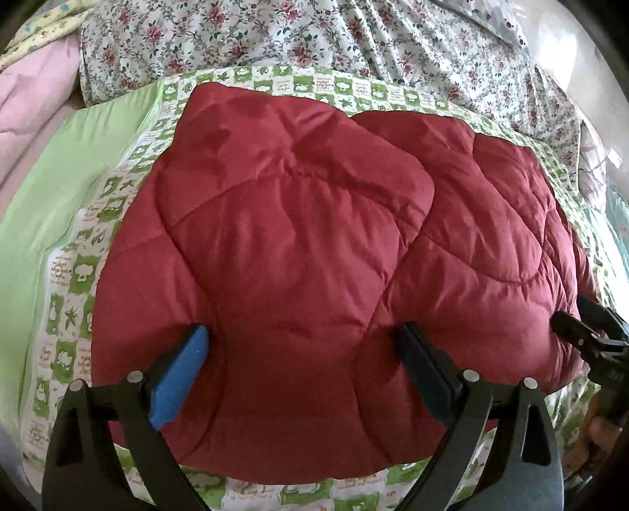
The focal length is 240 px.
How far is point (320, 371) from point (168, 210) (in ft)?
0.367

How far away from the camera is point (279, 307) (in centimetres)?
9.3

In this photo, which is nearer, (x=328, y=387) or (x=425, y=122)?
(x=328, y=387)

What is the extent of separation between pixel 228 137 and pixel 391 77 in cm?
50.1

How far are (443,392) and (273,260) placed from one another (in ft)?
0.273

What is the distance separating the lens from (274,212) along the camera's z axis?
114mm

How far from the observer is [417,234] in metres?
0.115

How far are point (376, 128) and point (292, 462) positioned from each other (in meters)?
0.242

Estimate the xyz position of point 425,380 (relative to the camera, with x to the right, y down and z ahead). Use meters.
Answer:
(0.044, 0.045, 0.071)

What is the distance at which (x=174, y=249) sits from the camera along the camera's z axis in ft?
0.356

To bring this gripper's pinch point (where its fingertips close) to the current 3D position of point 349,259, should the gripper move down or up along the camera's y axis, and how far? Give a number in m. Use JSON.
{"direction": "up", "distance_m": 0.034}

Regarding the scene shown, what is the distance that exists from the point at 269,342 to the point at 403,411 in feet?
0.205

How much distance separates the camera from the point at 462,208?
0.124 meters

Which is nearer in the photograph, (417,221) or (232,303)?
(232,303)

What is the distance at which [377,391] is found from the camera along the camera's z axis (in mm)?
82

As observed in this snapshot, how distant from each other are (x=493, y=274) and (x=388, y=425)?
0.305ft

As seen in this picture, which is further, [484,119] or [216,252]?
[484,119]

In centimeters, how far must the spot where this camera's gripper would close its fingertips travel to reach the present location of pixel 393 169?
10.8

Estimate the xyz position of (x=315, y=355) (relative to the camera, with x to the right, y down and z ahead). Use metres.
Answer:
(0.005, 0.037, 0.087)

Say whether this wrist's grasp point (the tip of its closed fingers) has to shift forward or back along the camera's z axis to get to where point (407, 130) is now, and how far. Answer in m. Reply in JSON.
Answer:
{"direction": "forward", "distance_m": 0.050}

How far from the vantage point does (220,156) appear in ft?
0.428

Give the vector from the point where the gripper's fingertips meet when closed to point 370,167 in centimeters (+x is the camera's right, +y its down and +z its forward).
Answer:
(4.2, -8.9, 0.6)

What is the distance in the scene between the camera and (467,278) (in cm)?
10.0

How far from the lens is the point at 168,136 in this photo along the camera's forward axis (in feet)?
1.091

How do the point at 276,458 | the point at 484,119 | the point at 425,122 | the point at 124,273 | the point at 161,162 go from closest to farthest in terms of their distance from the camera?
the point at 276,458, the point at 124,273, the point at 161,162, the point at 425,122, the point at 484,119

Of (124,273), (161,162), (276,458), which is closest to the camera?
(276,458)

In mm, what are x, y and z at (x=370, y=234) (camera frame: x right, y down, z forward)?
(32, -11, 112)
